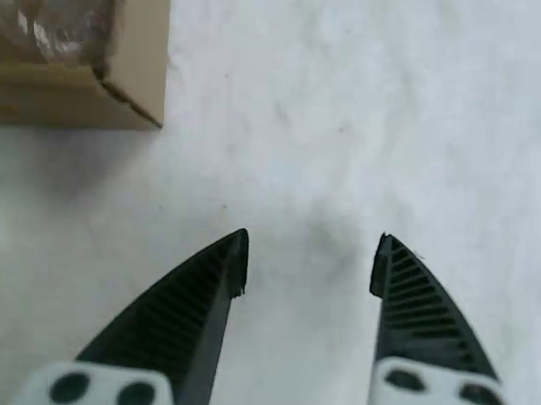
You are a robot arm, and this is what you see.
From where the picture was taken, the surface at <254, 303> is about 18 cm away.
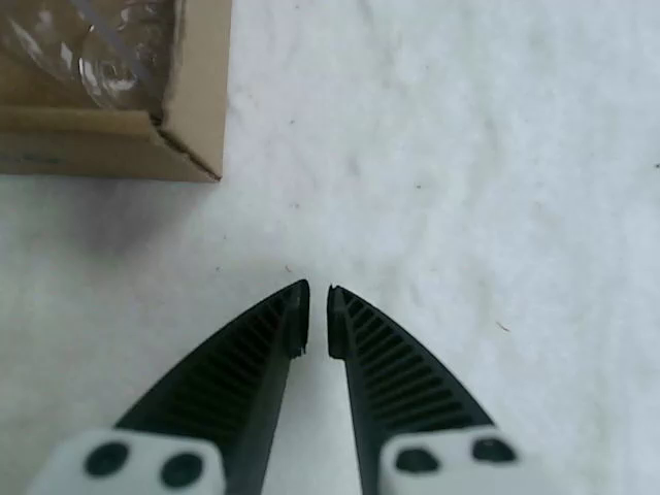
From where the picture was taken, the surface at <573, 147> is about 20 cm away.
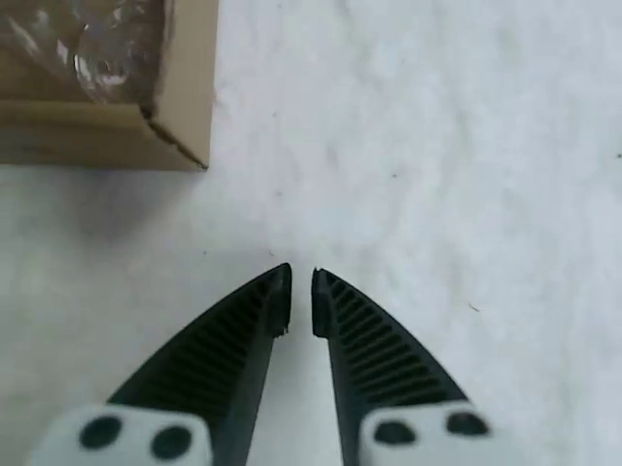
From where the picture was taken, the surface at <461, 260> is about 19 cm away.
